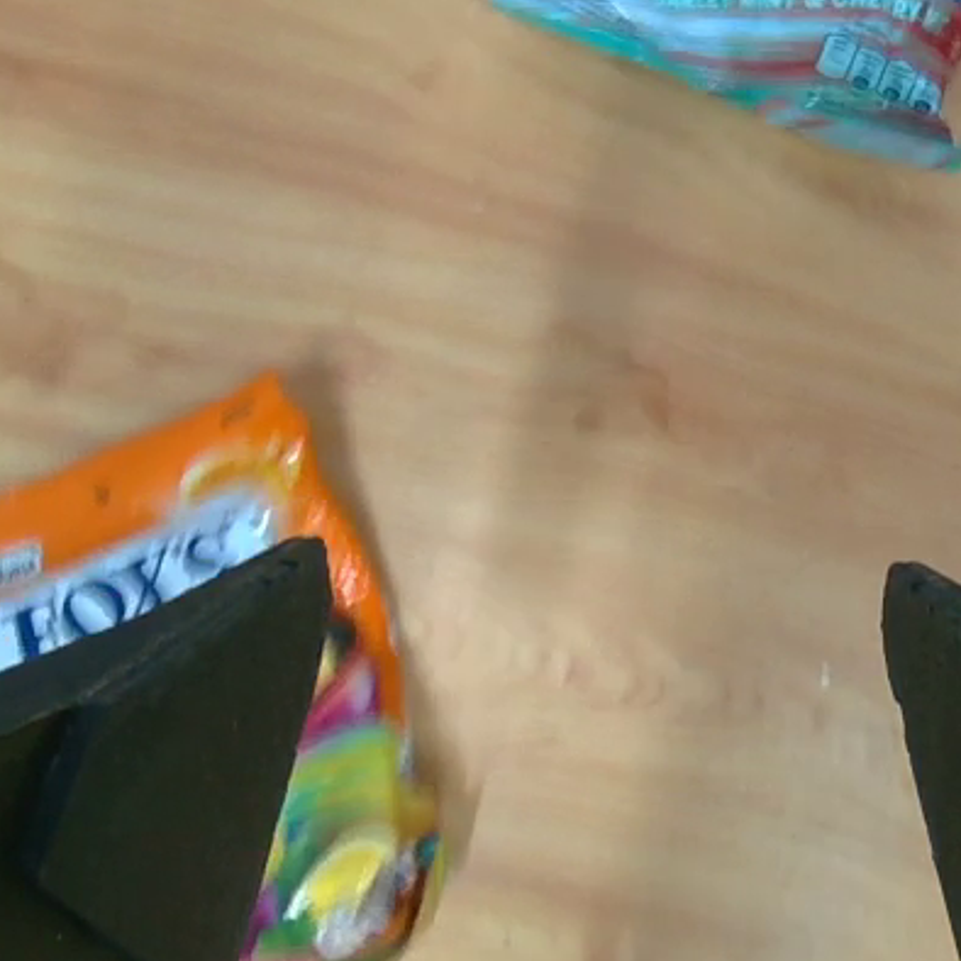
[INFO] pixel of the orange packet: (128, 552)
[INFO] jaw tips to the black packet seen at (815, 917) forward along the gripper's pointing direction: No black packet in this image
